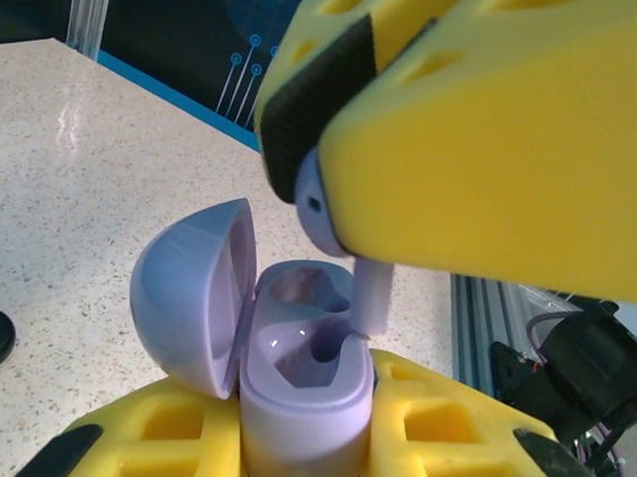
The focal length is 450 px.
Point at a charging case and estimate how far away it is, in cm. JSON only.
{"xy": [216, 328], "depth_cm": 6.6}
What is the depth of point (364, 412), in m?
0.062
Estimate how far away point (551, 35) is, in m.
0.037
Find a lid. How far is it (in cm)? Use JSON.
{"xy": [193, 276], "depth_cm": 6.4}
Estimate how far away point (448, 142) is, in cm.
4.2
